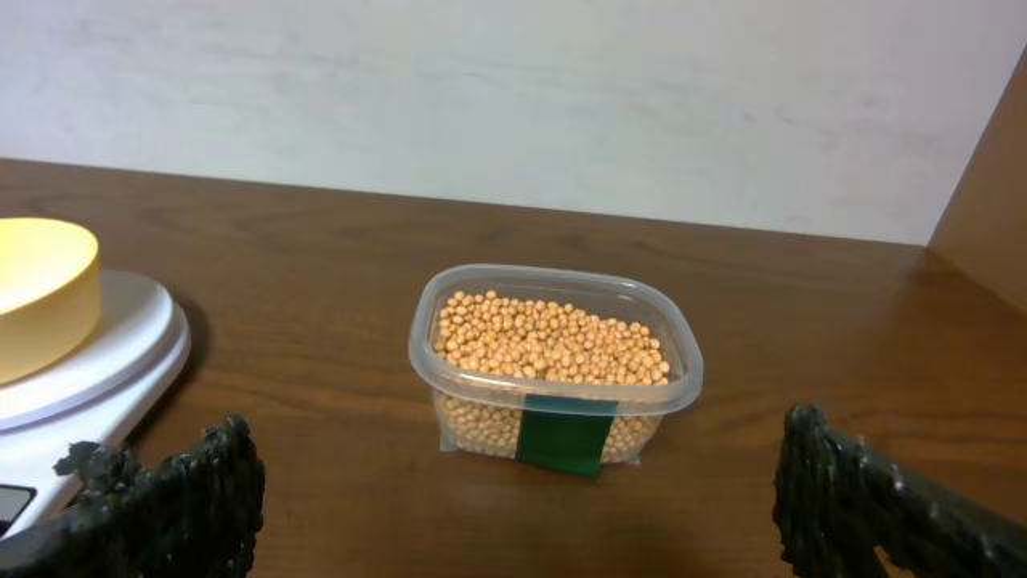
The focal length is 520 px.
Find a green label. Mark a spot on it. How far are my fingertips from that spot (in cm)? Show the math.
Where the fingertips would meet: pixel (507, 477), depth ~ 9.5 cm
Green label: pixel (564, 440), depth ~ 27.8 cm
Ahead = object depth - fingertip depth = 27.8 - 9.5 = 18.3 cm
Right of the fingertips ~ 3.0 cm
Down from the fingertips ~ 4.8 cm
Straight-line distance = sqrt(ahead**2 + right**2 + down**2) = sqrt(18.3**2 + 3.0**2 + 4.8**2) = 19.2 cm
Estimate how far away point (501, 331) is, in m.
0.31
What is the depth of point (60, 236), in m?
0.31
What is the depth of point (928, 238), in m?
0.65
